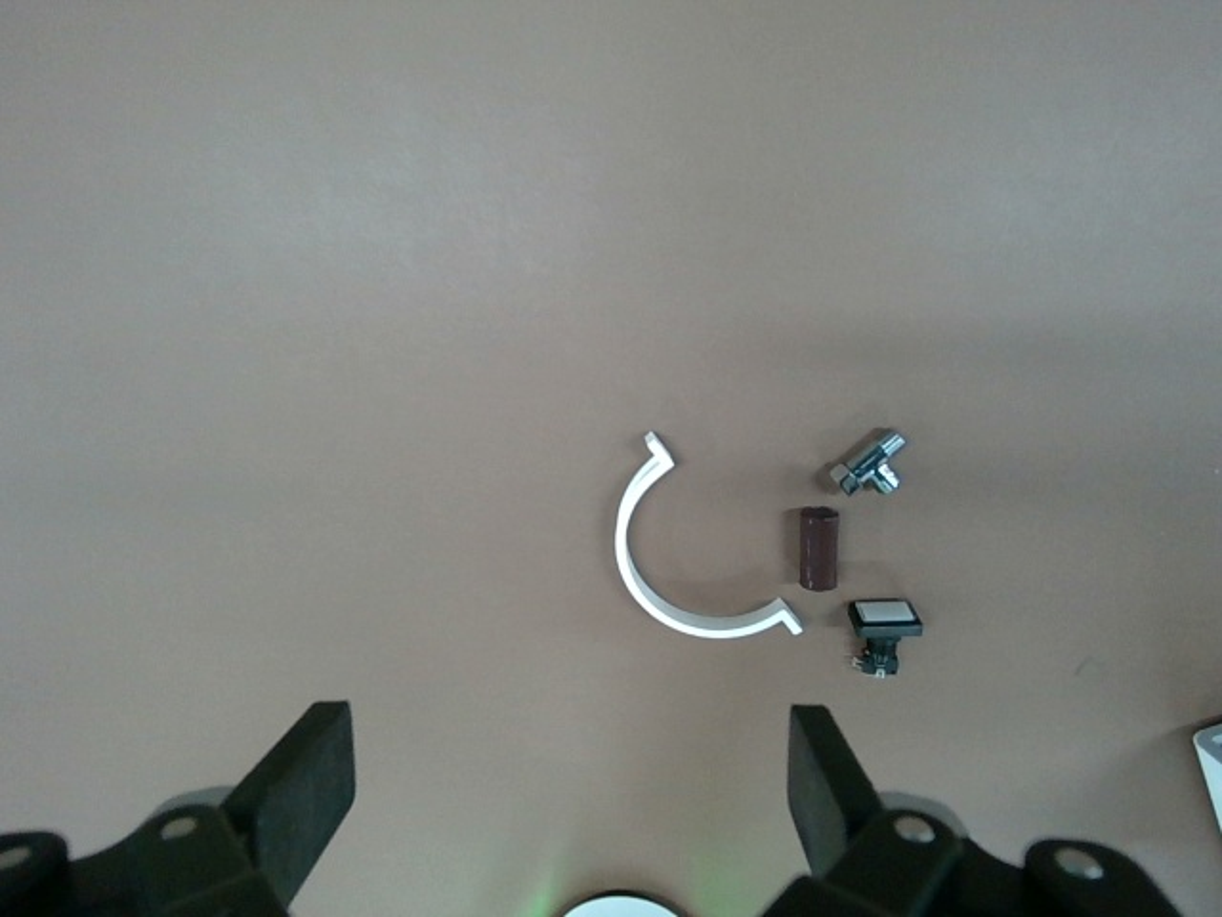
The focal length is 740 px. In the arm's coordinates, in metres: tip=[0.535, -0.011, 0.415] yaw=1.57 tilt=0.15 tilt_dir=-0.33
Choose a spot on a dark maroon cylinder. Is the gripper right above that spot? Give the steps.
Dark maroon cylinder: at (821, 520)
Going straight down, the gripper lands at: (629, 422)
Offset right in the image ≈ 0.145 m
Offset up in the image ≈ -0.073 m
Image right, in the arm's axes = (cos(yaw), sin(yaw)) = (cos(1.57), sin(1.57)) = (0.001, 1.000)
Image up, in the arm's axes = (-sin(yaw), cos(yaw)) = (-1.000, 0.001)
Move = offset right * image right + offset up * image up = 0.145 * (0.001, 1.000) + (-0.073) * (-1.000, 0.001) = (0.073, 0.145) m
Target = tip + move = (0.535, -0.011) + (0.073, 0.145) = (0.608, 0.134) m
Length of the move = sqrt(0.073^2 + 0.145^2) = 0.162 m
Lined up (within 0.02 m)? 0.162 >= 0.02, so no
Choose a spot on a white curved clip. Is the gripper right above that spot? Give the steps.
White curved clip: at (697, 625)
Going straight down, the gripper lands at: (629, 422)
Offset right in the image ≈ 0.052 m
Offset up in the image ≈ -0.164 m
Image right, in the arm's axes = (cos(yaw), sin(yaw)) = (cos(1.57), sin(1.57)) = (0.001, 1.000)
Image up, in the arm's axes = (-sin(yaw), cos(yaw)) = (-1.000, 0.001)
Move = offset right * image right + offset up * image up = 0.052 * (0.001, 1.000) + (-0.164) * (-1.000, 0.001) = (0.164, 0.052) m
Target = tip + move = (0.535, -0.011) + (0.164, 0.052) = (0.699, 0.041) m
Length of the move = sqrt(0.164^2 + 0.052^2) = 0.172 m
Lined up (within 0.02 m)? 0.172 >= 0.02, so no
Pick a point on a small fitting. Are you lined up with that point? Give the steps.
Small fitting: at (867, 467)
Going straight down, the gripper lands at: (629, 422)
Offset right in the image ≈ 0.179 m
Offset up in the image ≈ -0.033 m
Image right, in the arm's axes = (cos(yaw), sin(yaw)) = (cos(1.57), sin(1.57)) = (0.001, 1.000)
Image up, in the arm's axes = (-sin(yaw), cos(yaw)) = (-1.000, 0.001)
Move = offset right * image right + offset up * image up = 0.179 * (0.001, 1.000) + (-0.033) * (-1.000, 0.001) = (0.033, 0.179) m
Target = tip + move = (0.535, -0.011) + (0.033, 0.179) = (0.568, 0.168) m
Length of the move = sqrt(0.033^2 + 0.179^2) = 0.182 m
Lined up (within 0.02 m)? 0.182 >= 0.02, so no
